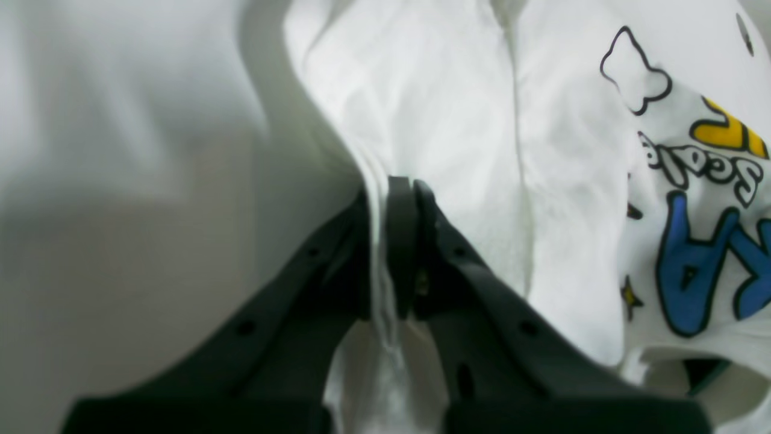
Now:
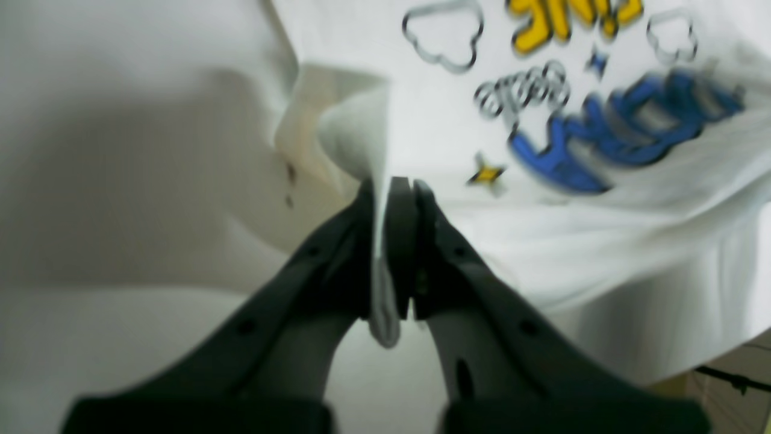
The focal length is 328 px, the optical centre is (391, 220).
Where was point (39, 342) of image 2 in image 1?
out of view
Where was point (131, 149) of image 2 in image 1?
out of view
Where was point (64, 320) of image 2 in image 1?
out of view
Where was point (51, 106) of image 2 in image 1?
out of view
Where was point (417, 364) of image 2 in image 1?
out of view
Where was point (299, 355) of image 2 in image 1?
on the gripper
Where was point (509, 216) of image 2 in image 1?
out of view
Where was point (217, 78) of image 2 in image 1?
out of view
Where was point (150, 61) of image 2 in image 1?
out of view
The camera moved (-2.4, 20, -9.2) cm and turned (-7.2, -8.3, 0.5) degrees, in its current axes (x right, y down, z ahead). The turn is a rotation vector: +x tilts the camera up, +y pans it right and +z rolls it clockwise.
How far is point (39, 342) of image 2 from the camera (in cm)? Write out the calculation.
Match in image 1: out of view, so can't triangulate
Depth by eye ≈ 14.7 cm
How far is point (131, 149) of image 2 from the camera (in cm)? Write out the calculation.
Match in image 1: out of view, so can't triangulate
Depth by eye ≈ 15.8 cm
